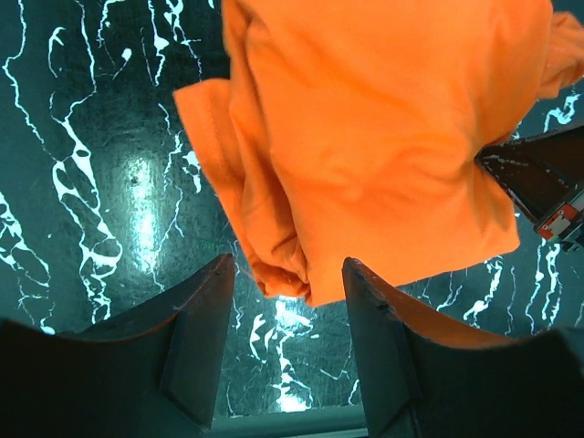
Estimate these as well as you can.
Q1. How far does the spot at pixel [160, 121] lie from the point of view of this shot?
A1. 0.221 meters

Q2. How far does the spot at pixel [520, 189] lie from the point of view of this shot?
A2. 0.211 meters

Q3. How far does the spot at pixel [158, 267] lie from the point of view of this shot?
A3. 0.240 meters

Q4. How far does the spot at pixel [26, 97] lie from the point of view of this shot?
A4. 0.207 meters

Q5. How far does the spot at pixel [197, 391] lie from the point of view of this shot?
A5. 0.097 meters

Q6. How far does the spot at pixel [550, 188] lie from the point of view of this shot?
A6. 0.200 meters

